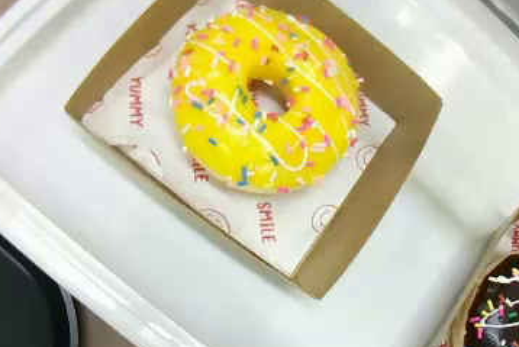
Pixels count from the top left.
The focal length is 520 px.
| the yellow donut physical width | 90 millimeters. |
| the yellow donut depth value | 228 millimeters. |
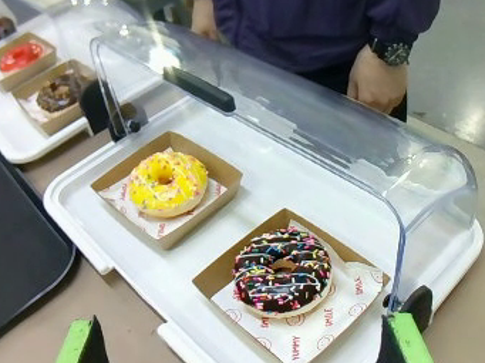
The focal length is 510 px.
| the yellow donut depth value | 610 millimeters. |
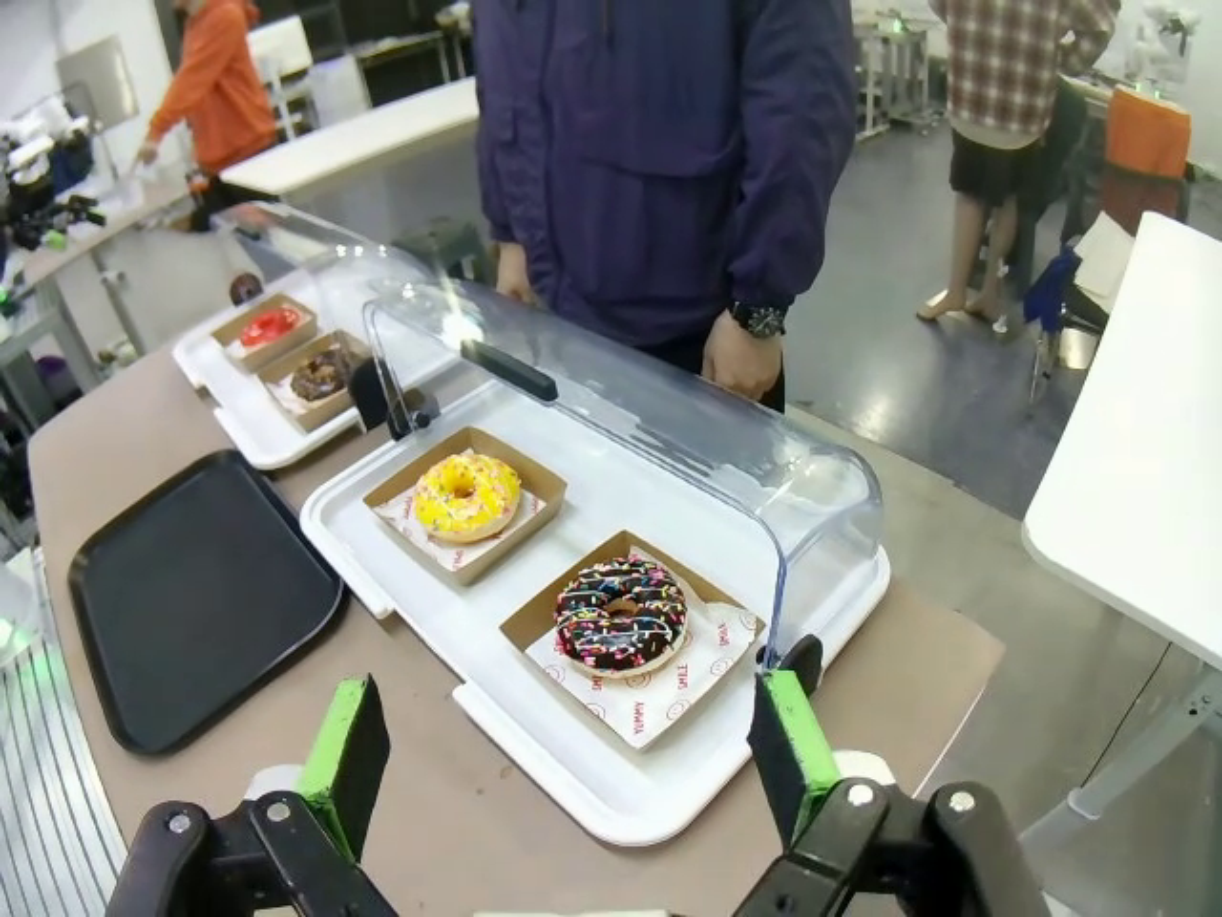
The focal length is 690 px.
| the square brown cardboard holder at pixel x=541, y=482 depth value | 604 millimeters. |
